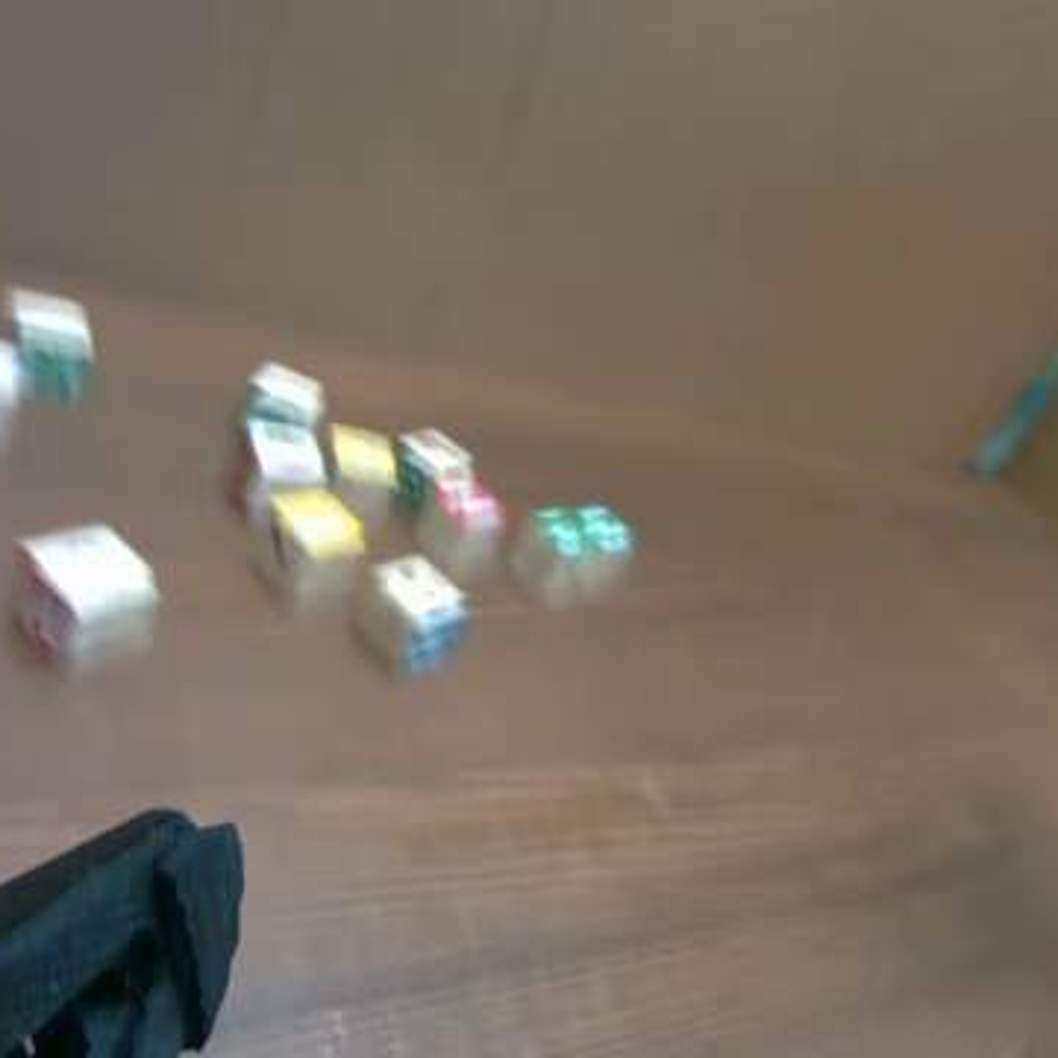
The true width of the pale picture cube near (86, 592) is 1.8 inches.
In camera coordinates, the pale picture cube near (86, 592) has a depth of 12.6 inches.
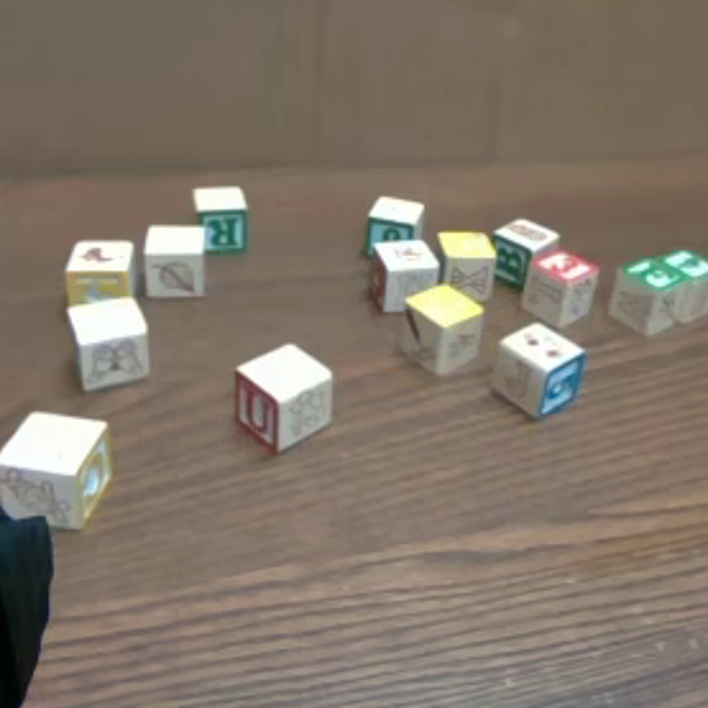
The true width of the yellow-rimmed cube near (443, 320) is 1.5 inches.
In camera coordinates, the whitish cube near (172, 251) has a depth of 17.5 inches.
